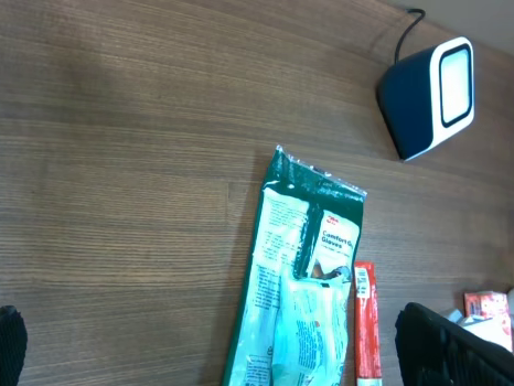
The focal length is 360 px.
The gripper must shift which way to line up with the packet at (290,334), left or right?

Hmm, right.

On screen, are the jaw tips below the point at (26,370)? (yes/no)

No.

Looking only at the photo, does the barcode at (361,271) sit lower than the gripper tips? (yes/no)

No.

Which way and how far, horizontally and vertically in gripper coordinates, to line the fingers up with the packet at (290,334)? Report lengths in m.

The in-plane displacement from the gripper axis to the packet at (290,334) amounts to 0.069 metres right and 0.174 metres down.

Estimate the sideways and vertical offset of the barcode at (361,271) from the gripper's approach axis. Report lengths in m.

Move the gripper 0.166 metres right and 0.176 metres down.

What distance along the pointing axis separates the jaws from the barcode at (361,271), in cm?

Close to 25.2 centimetres.

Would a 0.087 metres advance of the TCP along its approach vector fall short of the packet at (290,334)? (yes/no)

Yes

